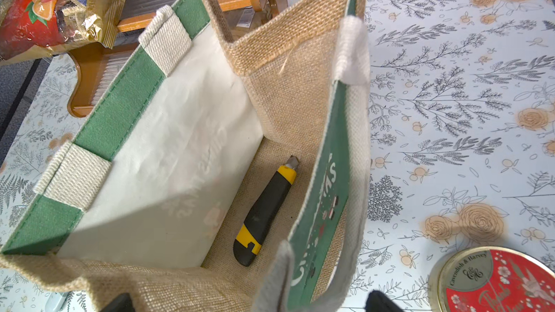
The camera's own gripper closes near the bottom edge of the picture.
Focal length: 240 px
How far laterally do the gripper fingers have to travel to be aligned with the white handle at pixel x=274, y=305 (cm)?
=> right: 1.0 centimeters
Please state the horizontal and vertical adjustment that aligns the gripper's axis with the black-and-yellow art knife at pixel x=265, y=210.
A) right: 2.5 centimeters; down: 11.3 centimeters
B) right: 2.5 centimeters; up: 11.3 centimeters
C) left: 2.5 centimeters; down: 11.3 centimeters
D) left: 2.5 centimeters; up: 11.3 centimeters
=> A
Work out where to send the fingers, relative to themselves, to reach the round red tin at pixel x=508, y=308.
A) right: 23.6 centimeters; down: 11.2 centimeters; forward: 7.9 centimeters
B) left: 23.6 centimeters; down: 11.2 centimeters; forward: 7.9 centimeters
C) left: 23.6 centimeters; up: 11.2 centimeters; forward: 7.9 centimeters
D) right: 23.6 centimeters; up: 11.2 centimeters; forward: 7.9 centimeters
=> A
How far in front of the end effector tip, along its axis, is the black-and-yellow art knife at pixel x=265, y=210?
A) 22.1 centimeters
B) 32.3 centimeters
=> A
